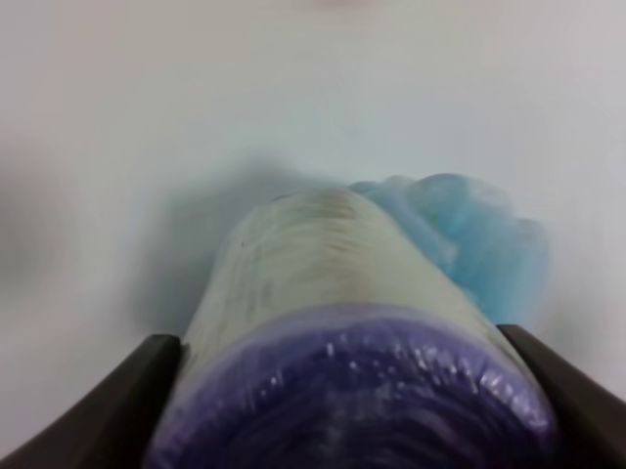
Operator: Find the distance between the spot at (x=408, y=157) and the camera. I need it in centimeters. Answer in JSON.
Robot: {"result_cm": 36.9}
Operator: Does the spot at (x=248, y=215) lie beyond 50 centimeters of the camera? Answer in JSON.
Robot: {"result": false}
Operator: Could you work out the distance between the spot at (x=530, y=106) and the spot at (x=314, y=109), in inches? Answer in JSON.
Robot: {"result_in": 6.6}
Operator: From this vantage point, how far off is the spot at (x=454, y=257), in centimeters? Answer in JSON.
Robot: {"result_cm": 24.1}
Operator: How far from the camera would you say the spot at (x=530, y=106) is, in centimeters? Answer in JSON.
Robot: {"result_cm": 41.3}
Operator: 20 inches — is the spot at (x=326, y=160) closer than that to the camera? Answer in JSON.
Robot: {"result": true}
